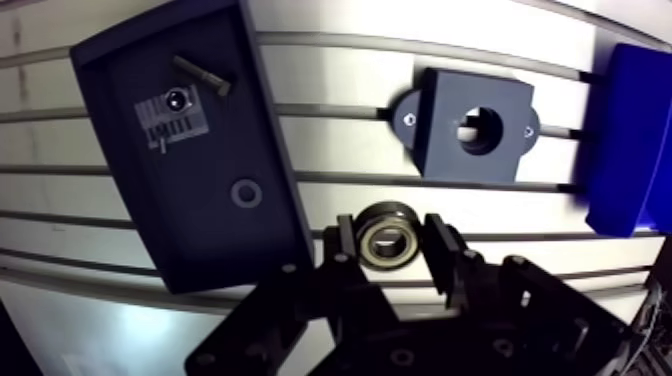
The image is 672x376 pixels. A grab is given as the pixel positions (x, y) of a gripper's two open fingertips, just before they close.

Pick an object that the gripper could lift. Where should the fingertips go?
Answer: [[209, 95], [232, 66]]

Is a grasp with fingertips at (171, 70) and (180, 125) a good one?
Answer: Yes

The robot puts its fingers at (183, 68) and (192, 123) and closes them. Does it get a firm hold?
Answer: No

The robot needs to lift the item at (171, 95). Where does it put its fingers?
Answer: [[143, 79], [220, 119]]

